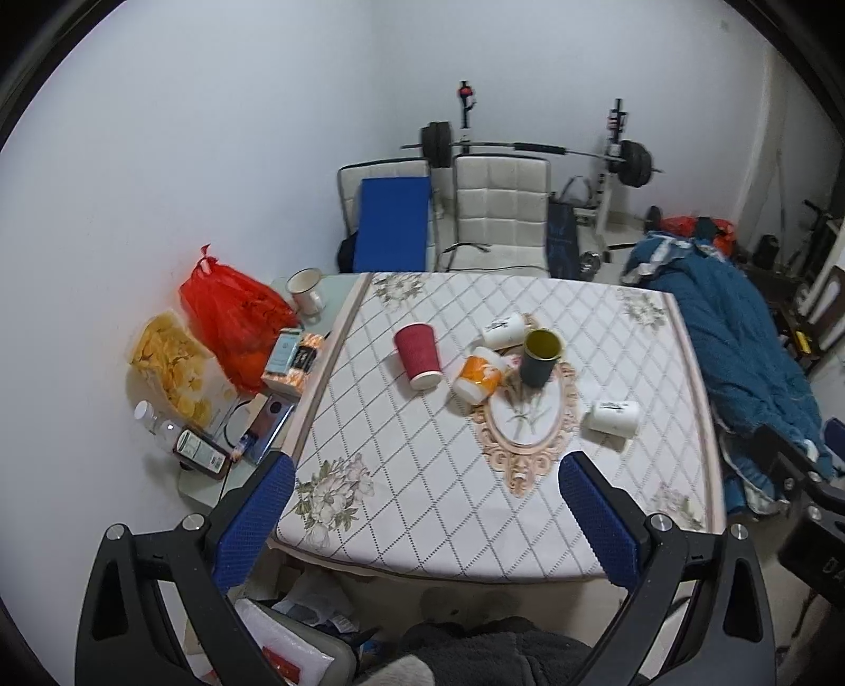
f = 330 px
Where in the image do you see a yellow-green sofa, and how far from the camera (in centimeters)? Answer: not visible
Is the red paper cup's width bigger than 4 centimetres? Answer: yes
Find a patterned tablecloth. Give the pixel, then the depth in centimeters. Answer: (x=423, y=475), 54 centimetres
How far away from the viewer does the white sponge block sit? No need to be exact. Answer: white sponge block not found
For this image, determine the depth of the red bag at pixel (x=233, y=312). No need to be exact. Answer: ~61 centimetres
